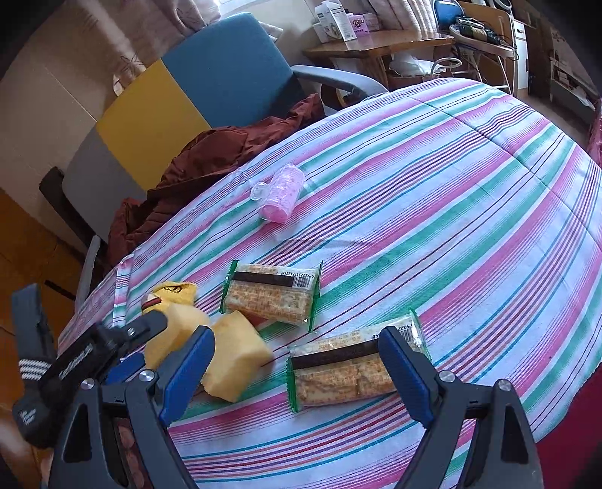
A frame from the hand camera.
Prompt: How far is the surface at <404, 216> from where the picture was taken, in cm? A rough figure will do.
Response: 21

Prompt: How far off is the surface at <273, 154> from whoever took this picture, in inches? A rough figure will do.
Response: 14

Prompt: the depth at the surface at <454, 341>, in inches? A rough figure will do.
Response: 5

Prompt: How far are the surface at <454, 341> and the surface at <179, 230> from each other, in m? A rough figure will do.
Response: 0.41

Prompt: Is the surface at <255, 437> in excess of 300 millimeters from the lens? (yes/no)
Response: No.

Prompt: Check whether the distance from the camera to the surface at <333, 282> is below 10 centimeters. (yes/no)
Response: No.

